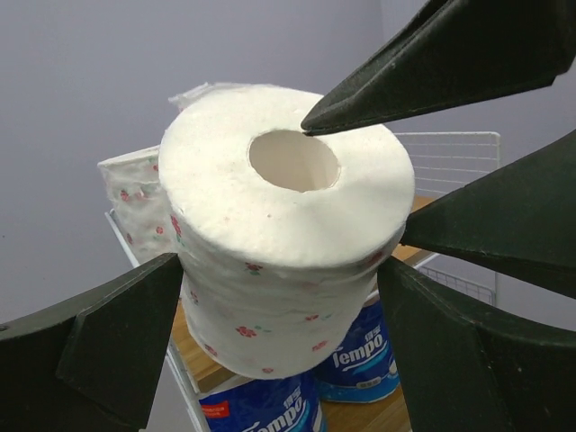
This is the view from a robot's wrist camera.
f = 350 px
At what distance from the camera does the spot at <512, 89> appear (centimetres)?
7.1 centimetres
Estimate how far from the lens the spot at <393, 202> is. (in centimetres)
12.2 centimetres
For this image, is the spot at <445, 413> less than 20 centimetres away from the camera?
yes
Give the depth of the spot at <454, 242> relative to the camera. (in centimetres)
13.0 centimetres
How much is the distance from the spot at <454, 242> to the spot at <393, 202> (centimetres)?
3.0 centimetres
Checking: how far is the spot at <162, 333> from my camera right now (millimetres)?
124 millimetres
